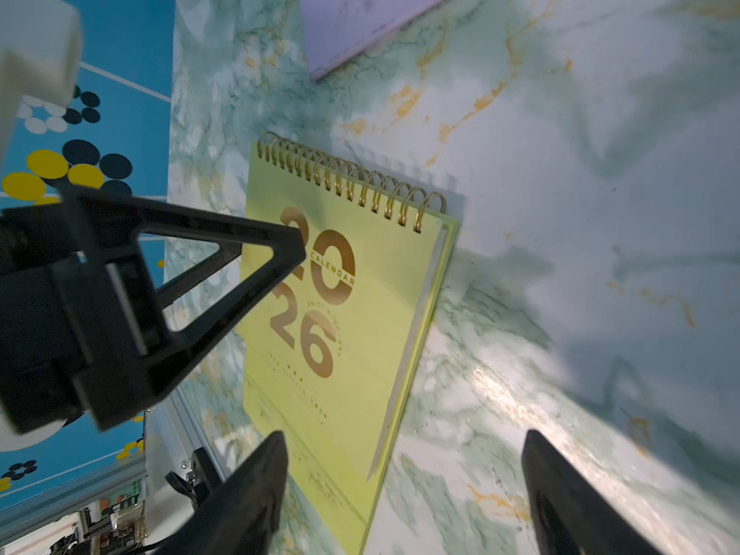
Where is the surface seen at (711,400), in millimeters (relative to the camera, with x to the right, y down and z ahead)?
(98, 33, 81)

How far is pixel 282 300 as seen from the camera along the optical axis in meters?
0.224

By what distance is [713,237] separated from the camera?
0.255 ft

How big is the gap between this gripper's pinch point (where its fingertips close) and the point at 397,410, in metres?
0.070

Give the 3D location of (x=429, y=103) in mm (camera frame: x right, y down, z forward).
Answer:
(27, -72, 134)

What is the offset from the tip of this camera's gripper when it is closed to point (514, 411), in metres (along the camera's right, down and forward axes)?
(0.050, 0.002, 0.026)

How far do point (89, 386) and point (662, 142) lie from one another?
18.1 centimetres

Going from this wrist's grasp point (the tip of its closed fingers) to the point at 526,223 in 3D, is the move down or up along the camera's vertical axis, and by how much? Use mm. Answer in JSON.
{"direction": "up", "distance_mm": 68}

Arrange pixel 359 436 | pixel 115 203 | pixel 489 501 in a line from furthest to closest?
pixel 359 436, pixel 489 501, pixel 115 203

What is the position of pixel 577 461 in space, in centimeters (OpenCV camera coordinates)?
(7.6, 6.2, 10.8)

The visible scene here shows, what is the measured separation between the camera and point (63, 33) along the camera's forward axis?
0.412ft

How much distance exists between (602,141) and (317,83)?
0.153 metres

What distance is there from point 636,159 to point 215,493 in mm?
144

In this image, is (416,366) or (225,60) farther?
(225,60)

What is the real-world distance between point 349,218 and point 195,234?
0.074 meters

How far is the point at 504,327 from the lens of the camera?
0.121 metres

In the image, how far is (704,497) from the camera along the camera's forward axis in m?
0.085

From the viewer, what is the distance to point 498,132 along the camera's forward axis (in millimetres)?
115

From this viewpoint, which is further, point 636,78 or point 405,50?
point 405,50

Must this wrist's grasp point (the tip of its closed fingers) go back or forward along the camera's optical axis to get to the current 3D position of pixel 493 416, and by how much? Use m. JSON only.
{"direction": "forward", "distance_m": 0.033}

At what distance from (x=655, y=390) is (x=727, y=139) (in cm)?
7.0

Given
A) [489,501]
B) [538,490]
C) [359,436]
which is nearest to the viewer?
[538,490]

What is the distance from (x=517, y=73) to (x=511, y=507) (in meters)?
0.161

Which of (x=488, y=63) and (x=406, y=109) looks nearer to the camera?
(x=488, y=63)

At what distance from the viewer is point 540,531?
0.264 feet

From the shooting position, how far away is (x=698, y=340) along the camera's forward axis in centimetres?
8.2

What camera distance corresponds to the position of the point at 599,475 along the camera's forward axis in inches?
4.07
